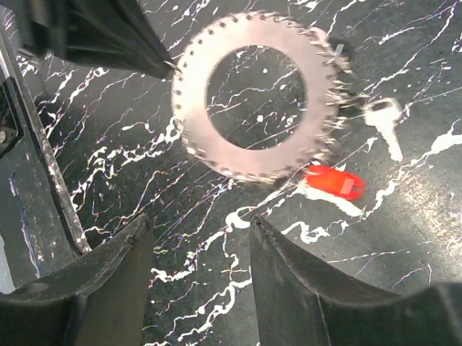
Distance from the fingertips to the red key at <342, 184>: 186 mm.
